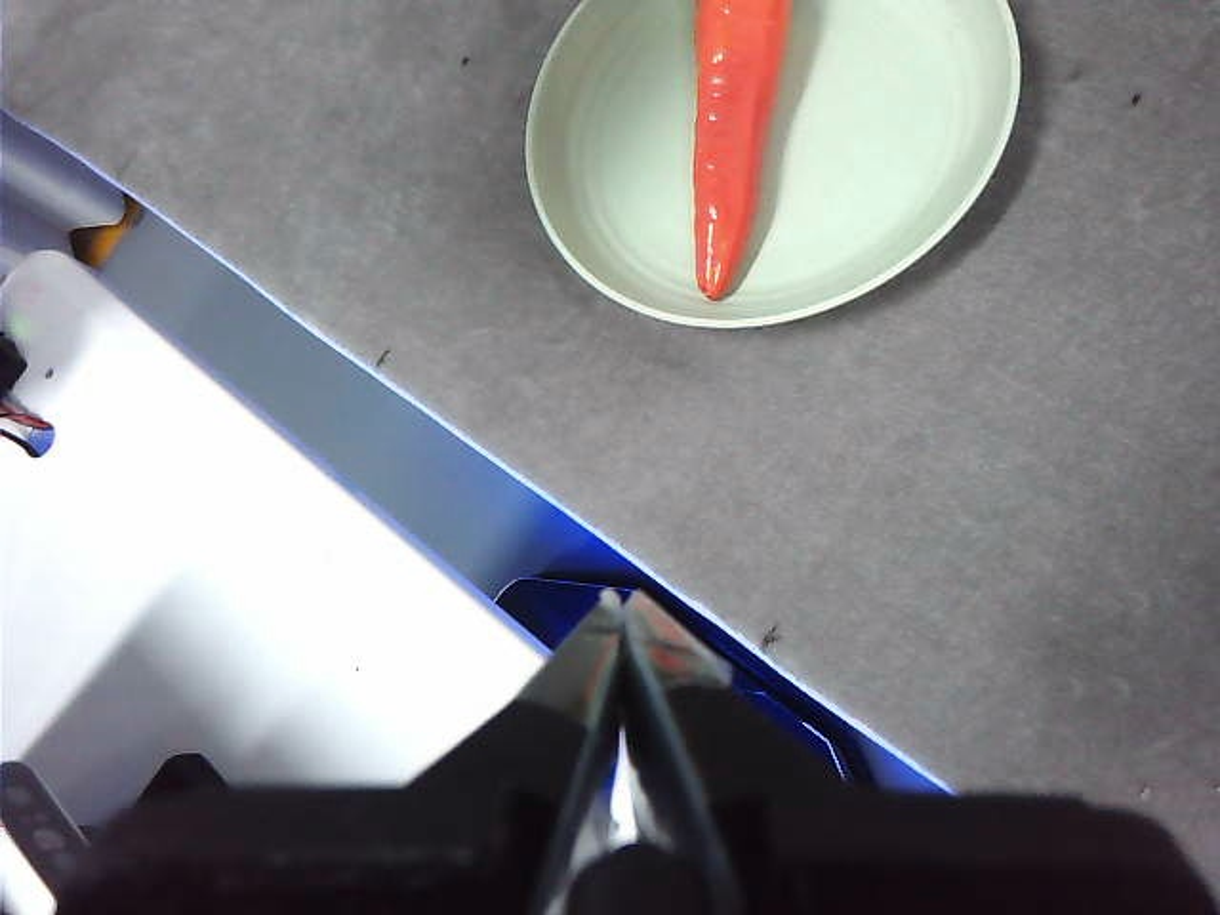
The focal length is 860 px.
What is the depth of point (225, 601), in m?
0.395
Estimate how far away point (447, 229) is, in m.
0.410
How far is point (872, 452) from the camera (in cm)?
32.6
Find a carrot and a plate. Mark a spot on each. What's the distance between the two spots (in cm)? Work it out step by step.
Carrot: at (738, 33), depth ≈ 34.3 cm
Plate: at (896, 109), depth ≈ 35.3 cm
Gap across the image ≈ 7.1 cm
Depth gap = 35.3 - 34.3 = 1.0 cm
Straight-line distance = sqrt(gap across the image^2 + depth gap^2) = sqrt(7.1^2 + 1.0^2) = 7.2 cm
